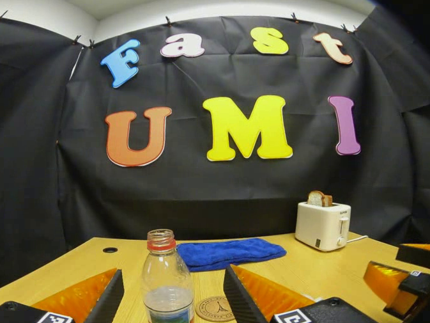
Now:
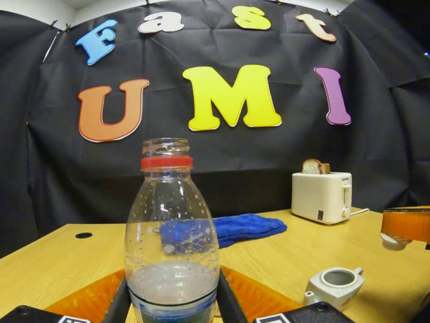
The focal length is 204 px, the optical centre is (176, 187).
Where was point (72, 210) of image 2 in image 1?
[99, 224]
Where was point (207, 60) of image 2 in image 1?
[226, 89]
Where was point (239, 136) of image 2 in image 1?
[252, 167]
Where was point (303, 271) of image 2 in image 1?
hidden
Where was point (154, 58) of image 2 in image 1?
[176, 85]
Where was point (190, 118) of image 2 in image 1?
[209, 148]
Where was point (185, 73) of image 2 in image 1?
[205, 103]
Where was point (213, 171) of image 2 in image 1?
[226, 199]
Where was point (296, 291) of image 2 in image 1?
hidden
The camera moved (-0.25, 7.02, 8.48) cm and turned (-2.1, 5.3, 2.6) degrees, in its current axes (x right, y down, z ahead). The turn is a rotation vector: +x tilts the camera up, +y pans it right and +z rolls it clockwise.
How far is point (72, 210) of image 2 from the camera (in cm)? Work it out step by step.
Same point in image 1: (99, 224)
Lens distortion: too large to triangulate
Estimated depth ~ 69.8 cm
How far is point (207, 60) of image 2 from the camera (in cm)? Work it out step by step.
Same point in image 1: (226, 89)
Lens distortion: too large to triangulate
Estimated depth ~ 62.8 cm
